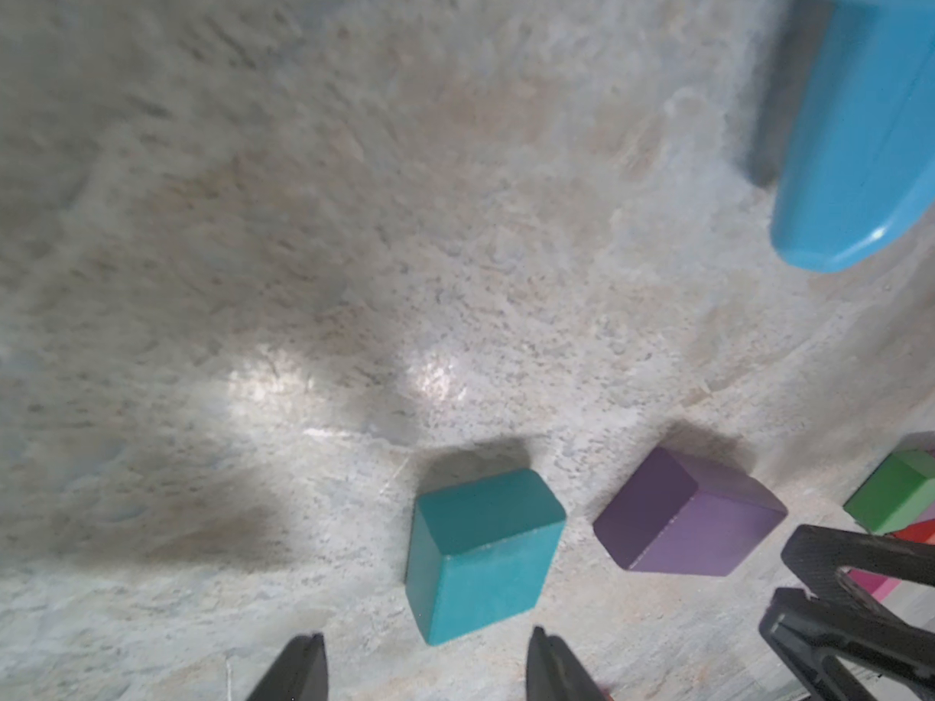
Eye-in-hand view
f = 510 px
The lateral offset of the purple block at (691, 514) from the gripper fingertips is 0.07 m to the right.
To line the gripper up with the teal block at (487, 527), it needs to move 0.01 m to the right.
Moving straight along its axis, the tool tip reaches the level of the purple block at (691, 514) after 0.04 m.
